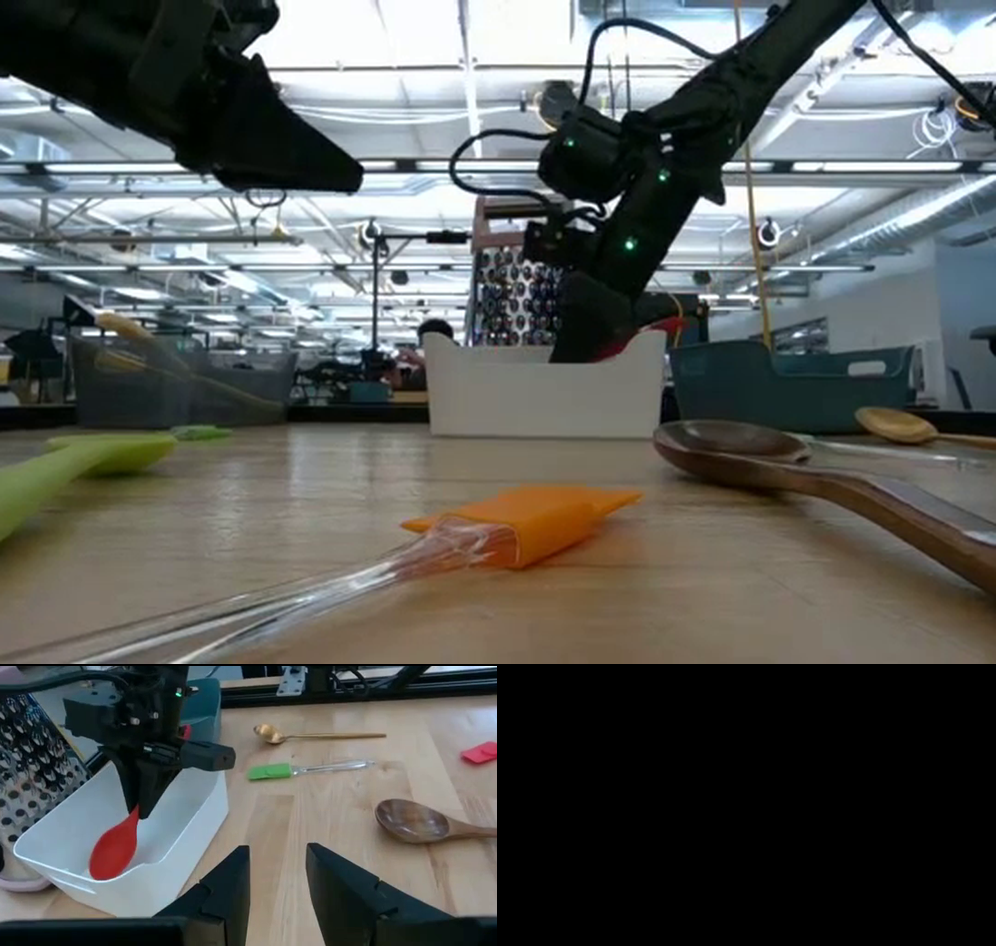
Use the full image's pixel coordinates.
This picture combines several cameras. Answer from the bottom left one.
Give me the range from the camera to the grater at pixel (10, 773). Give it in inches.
10.5 in

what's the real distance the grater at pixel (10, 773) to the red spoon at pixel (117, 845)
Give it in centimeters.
11.5 cm

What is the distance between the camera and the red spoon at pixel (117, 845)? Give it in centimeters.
30.1 cm

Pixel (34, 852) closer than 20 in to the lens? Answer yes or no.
yes

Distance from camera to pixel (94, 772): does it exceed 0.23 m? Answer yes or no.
yes

